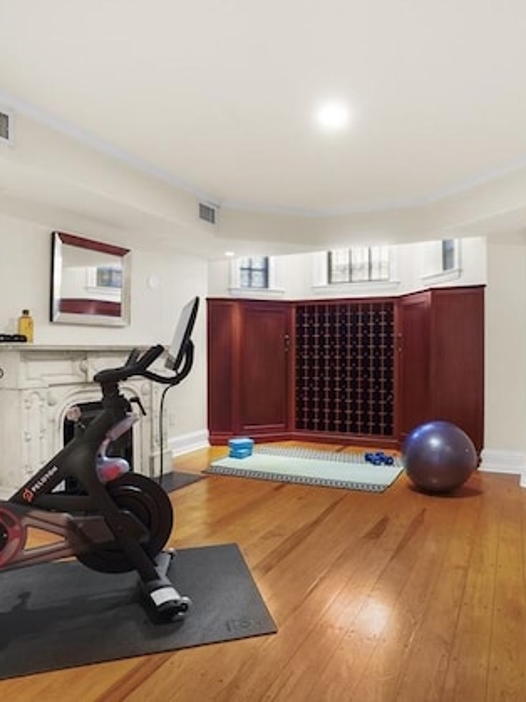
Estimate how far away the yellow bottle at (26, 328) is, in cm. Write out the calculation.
Edge pixels: (26, 309), (26, 342)
Actual span ≈ 25.0 cm
Apparent span = 342 - 309 = 33 px
Focal length ≈ 470 px
Depth = focal length * actual span / apparent span = 470 * 25.0 / 33 = 356.1 cm
